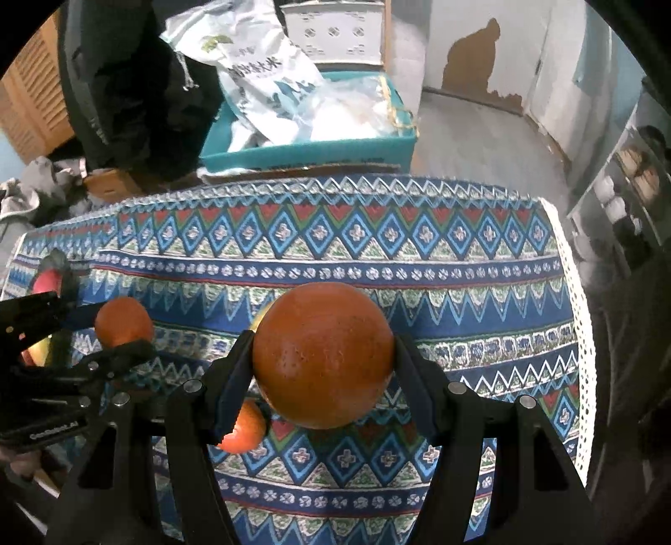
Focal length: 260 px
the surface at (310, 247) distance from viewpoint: 251 mm
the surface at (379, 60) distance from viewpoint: 436 mm
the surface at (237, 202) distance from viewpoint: 265 mm
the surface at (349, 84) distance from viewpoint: 316 mm
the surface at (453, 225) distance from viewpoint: 241 mm
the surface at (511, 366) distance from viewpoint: 178 mm
